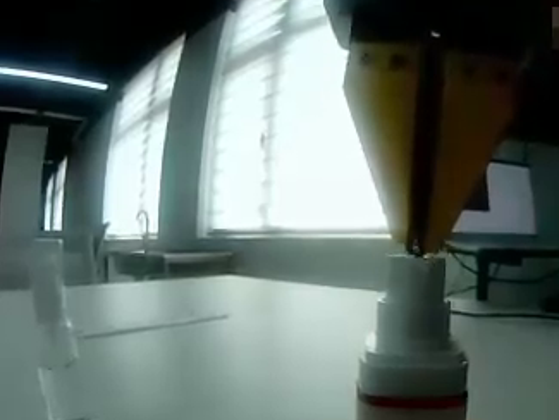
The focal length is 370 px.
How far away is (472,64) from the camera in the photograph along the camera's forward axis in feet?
0.279

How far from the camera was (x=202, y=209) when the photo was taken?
2725 mm

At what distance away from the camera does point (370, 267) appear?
1680 mm

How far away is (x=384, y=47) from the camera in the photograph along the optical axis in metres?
0.096

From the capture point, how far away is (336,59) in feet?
6.096
